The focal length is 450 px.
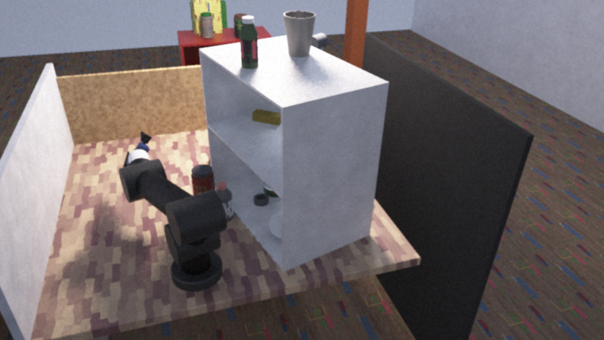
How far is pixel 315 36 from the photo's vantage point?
167.1cm

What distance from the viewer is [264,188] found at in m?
1.576

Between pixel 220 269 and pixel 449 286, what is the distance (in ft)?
2.946

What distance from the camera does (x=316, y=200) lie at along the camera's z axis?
1216mm

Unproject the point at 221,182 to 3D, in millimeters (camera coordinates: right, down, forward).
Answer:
(-254, 41, 1425)

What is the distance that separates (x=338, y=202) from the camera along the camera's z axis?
1271 mm

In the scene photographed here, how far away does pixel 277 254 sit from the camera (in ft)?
4.363

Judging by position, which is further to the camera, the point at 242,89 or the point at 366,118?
the point at 242,89

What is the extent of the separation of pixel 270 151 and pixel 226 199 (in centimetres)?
21.9

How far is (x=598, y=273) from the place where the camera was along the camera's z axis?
2374 mm

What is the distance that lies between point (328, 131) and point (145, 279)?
0.647 meters

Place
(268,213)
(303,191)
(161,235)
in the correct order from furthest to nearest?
1. (268,213)
2. (161,235)
3. (303,191)

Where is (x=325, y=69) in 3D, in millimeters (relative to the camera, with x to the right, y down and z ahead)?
(63, -273, 1233)

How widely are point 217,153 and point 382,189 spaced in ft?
2.851

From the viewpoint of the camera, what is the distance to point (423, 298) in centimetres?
187.7

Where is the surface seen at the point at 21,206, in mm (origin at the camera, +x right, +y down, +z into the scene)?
(-710, 93, 1147)

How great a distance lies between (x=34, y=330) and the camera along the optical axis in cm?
109.5

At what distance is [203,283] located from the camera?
47.22 inches

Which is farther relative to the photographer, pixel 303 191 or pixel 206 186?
pixel 206 186

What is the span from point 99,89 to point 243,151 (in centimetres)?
82.2

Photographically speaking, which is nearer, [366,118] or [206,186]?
[366,118]

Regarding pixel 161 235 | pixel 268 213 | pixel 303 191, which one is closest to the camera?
pixel 303 191

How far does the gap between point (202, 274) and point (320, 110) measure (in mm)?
543
